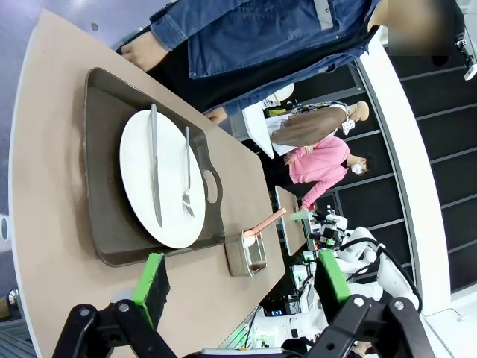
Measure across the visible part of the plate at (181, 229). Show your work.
Actual size: about 24.9 cm
Opposite edges: (140, 112), (185, 247)
Size in the image = sqrt((185 - 140)^2 + (247 - 112)^2) = 142 px
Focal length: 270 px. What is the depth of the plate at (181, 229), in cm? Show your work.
Depth = focal length * actual size / size in the image = 270 * 24.9 / 142 = 47.3 cm
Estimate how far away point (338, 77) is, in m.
4.203
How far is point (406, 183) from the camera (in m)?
3.739
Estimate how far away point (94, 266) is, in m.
0.295
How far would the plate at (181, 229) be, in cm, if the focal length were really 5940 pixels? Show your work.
Depth = focal length * actual size / size in the image = 5940 * 24.9 / 142 = 1041.6 cm
